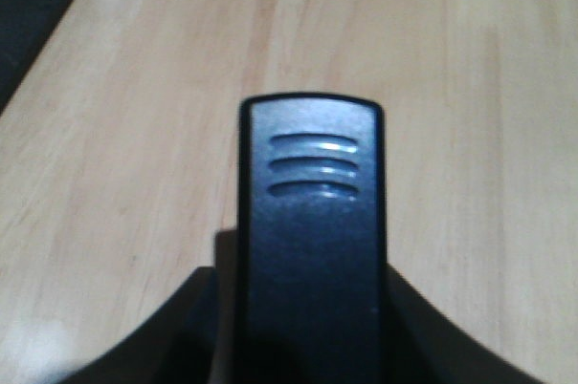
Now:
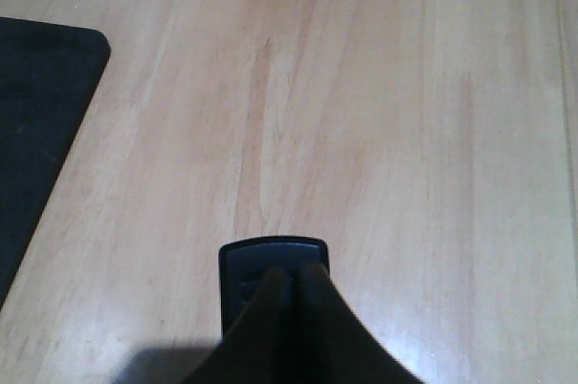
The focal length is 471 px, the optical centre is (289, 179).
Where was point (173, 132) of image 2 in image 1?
[163, 52]
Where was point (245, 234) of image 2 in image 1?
hidden
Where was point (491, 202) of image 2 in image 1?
[521, 156]
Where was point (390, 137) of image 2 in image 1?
[412, 81]
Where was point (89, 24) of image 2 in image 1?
out of view
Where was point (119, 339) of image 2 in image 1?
[77, 276]
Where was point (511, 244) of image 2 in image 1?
[544, 202]
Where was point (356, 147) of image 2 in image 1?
[373, 88]
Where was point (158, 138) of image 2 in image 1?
[144, 56]
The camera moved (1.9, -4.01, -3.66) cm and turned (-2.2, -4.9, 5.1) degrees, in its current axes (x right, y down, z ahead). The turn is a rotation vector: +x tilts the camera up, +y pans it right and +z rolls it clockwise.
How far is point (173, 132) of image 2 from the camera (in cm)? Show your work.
Match in image 1: (163, 52)
Lens distortion: small
Corrected for the turn = (163, 52) rotated by (2.2, 4.9, -5.1) degrees = (193, 45)
Shift in y = 45 - 132 = -87 px
Pixels from centre = 45 - 179 = -134 px
Depth = (focal length * move down - pixels from centre * move ahead) / shift = (471 * (-4.01) - (-134) * (-3.66)) / (-87) = (-1888.71 - 490.44) / (-87) = -2379.15 / (-87) = 27.3 cm
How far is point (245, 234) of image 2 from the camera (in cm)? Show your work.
Match in image 1: hidden, so can't triangulate
Depth by eye: about 24.5 cm
